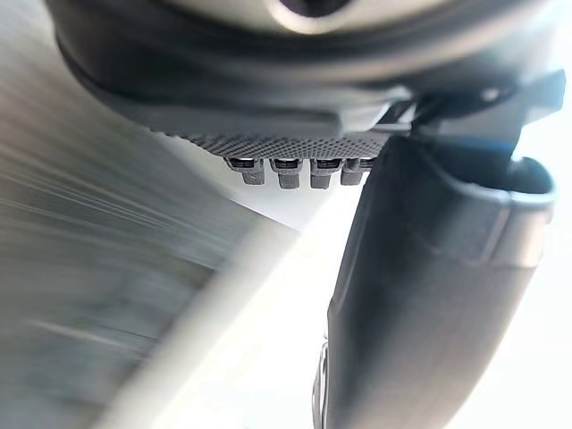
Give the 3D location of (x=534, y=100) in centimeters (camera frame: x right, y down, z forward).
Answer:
(3.9, -2.1, 4.4)

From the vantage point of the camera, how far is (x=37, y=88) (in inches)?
7.09

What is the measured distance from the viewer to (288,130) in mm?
55

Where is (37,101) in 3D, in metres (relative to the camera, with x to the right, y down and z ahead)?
(-0.182, -0.088, 0.182)

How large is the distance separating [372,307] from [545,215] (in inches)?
1.28

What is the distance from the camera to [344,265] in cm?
6.4

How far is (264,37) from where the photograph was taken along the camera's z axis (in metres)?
0.04

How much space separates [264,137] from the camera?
62mm

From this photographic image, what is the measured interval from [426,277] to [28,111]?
0.27m

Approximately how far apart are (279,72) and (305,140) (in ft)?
0.07

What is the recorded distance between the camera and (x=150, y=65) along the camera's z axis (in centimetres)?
4.7

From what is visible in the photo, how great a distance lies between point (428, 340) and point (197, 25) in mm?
69

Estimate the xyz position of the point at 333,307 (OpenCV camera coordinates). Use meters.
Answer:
(0.009, 0.020, 0.067)

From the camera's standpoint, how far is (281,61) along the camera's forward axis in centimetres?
4.5

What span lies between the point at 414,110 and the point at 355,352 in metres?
0.05

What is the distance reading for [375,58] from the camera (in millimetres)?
43

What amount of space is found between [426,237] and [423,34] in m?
0.03

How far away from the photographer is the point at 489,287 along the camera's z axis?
4.6cm
